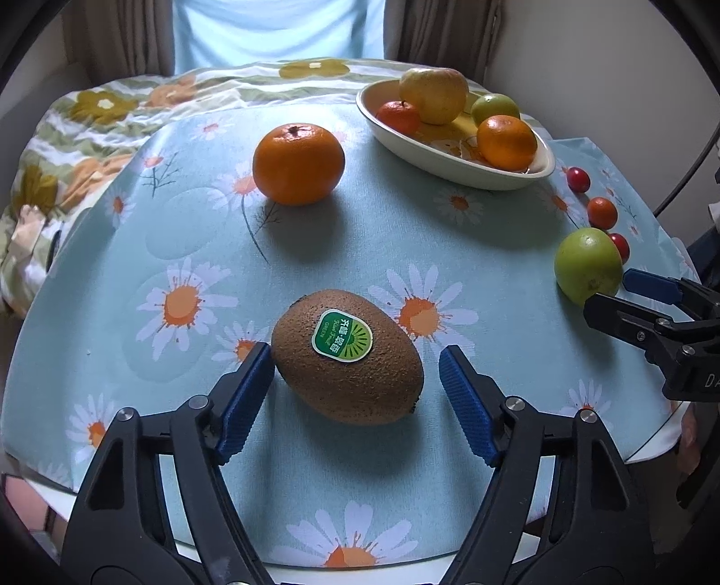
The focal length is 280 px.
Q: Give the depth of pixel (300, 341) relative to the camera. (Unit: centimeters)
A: 9.6 cm or so.
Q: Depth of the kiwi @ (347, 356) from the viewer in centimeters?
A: Roughly 9.2 cm from the viewpoint.
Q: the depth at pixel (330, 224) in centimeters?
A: The camera is 17.2 cm from pixel (330, 224).
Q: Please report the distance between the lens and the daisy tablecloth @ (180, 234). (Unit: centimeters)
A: I'd say 16.0 cm.
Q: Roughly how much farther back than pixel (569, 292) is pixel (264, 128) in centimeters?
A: It's 9.7 cm farther away.
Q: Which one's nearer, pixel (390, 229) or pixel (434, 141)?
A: Pixel (390, 229) is closest.
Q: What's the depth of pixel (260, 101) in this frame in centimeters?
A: It's roughly 67.2 cm from the lens.
